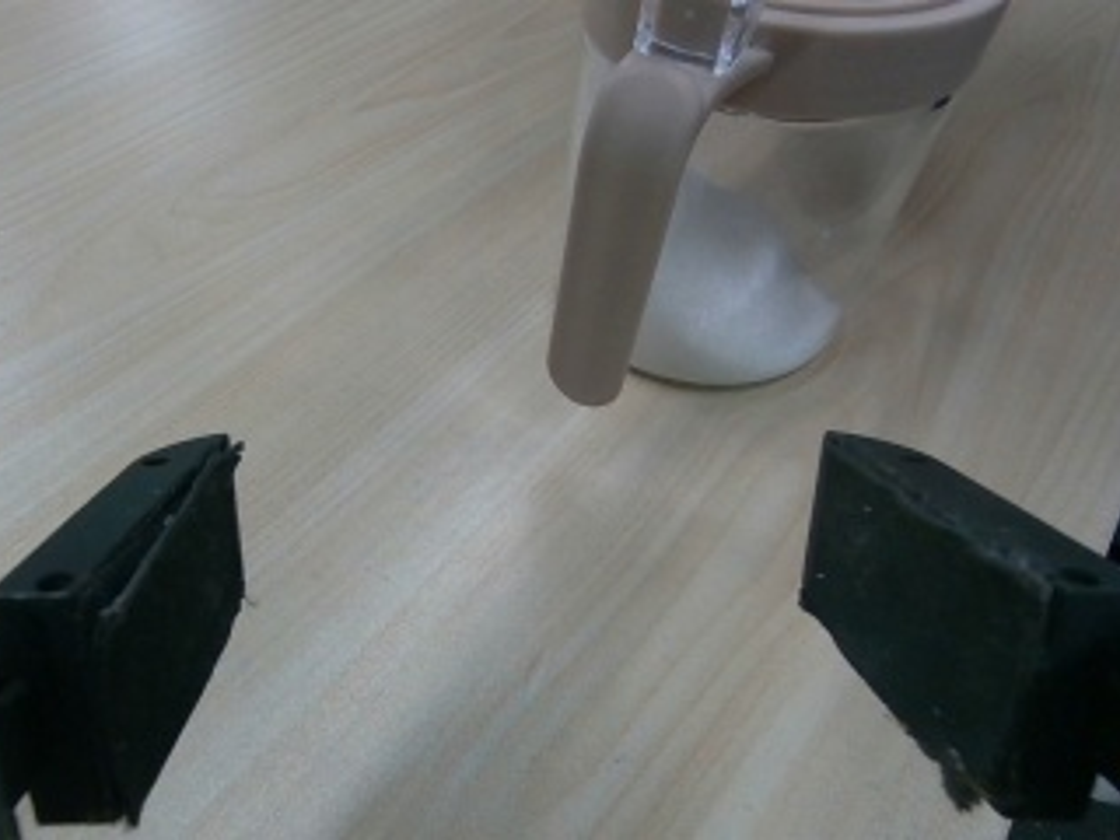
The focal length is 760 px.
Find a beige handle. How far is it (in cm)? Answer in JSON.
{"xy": [659, 96], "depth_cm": 12.1}
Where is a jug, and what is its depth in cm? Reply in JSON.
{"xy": [761, 106], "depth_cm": 13.5}
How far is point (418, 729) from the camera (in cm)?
14.5
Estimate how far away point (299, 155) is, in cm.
26.5
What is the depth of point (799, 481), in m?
0.181
